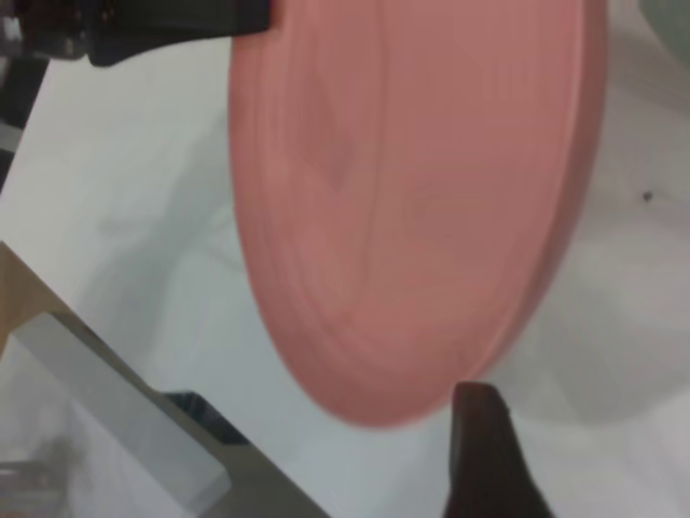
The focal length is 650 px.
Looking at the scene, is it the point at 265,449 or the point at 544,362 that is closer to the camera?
the point at 544,362

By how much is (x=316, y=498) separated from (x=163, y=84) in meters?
0.40

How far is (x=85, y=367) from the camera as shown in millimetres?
1388

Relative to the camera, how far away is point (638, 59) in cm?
34.0

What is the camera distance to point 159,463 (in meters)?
1.19

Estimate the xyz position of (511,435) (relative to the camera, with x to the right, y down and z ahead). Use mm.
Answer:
(27, 27, 103)

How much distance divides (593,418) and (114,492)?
42.51 inches

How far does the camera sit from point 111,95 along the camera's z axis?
2.205ft

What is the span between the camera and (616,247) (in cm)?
33.0

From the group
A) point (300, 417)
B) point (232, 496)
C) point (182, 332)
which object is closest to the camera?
point (300, 417)

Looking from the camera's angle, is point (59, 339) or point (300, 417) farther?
point (59, 339)

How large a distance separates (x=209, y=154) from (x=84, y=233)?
188 millimetres

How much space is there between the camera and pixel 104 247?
626 millimetres

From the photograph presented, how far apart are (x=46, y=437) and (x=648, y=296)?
1330mm

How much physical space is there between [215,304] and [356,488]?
188 millimetres

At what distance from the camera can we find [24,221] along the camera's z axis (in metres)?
0.74

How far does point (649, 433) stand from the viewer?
30.4cm

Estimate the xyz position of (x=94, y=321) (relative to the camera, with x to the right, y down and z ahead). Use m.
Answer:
(-0.228, 0.053, 0.613)

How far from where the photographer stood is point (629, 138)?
13.22 inches

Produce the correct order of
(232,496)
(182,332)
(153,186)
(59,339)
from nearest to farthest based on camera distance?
(182,332) → (153,186) → (232,496) → (59,339)

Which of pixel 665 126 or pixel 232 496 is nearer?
pixel 665 126

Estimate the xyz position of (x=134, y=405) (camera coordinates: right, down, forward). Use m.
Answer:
(-0.399, 0.274, 1.284)

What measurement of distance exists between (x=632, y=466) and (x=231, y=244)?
0.32 meters
